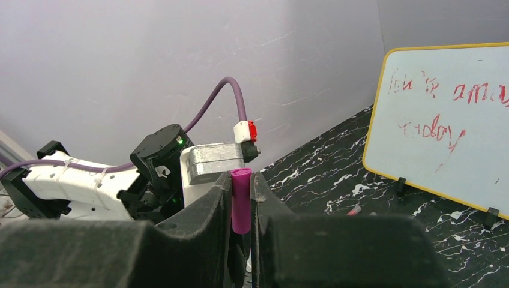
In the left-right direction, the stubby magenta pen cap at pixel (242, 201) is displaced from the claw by 0.001 metres right.
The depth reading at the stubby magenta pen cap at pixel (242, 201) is 0.138 metres.
